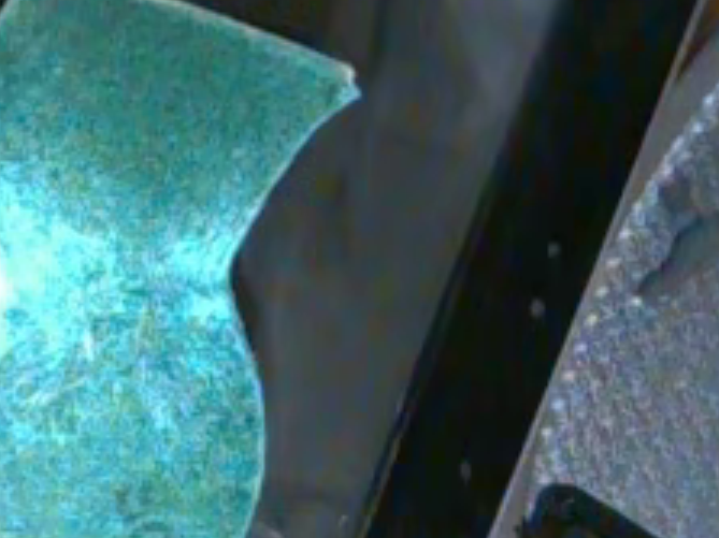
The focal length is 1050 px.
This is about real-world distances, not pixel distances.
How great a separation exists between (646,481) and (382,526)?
0.198ft

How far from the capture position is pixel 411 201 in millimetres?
240

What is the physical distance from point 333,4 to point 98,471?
4.34 inches

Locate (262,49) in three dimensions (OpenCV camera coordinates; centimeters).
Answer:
(-1.9, -4.2, 20.1)

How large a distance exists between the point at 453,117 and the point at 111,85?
81 mm

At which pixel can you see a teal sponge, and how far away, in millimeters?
(117, 323), 202 millimeters

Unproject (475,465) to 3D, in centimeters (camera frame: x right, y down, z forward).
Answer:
(2.2, 4.0, 23.0)

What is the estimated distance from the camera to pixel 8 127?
190 millimetres

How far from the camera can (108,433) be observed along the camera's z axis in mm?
205

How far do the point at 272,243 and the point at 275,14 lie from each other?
0.05m

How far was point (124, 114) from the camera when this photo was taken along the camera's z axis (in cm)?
19.5

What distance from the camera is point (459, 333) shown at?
244mm

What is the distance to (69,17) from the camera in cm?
18.9

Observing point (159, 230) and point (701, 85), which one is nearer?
point (159, 230)

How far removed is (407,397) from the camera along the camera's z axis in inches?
9.74

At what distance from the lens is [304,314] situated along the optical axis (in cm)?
23.9

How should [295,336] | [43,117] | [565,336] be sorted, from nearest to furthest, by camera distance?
1. [43,117]
2. [565,336]
3. [295,336]

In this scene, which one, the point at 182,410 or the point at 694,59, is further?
the point at 694,59
